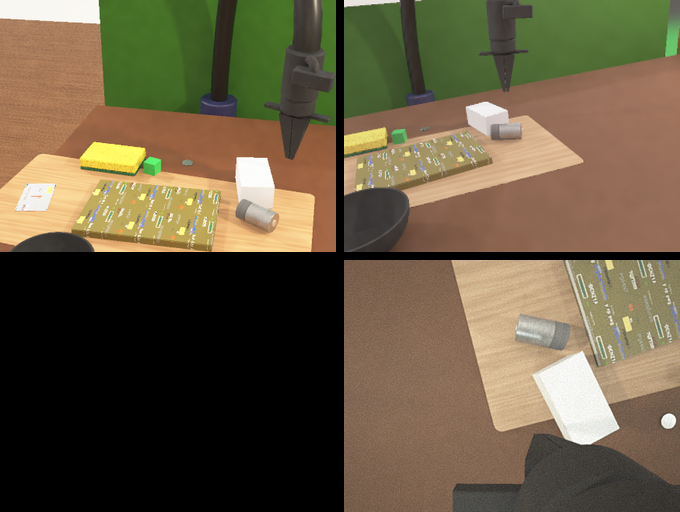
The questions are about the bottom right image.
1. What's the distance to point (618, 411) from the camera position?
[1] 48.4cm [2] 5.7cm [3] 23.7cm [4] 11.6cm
[3]
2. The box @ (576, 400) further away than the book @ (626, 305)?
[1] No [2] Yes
[1]
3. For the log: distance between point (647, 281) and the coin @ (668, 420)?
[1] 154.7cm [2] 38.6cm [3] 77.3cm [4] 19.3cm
[4]
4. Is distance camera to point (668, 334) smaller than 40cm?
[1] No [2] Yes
[2]
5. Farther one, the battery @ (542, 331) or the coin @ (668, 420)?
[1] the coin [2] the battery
[1]
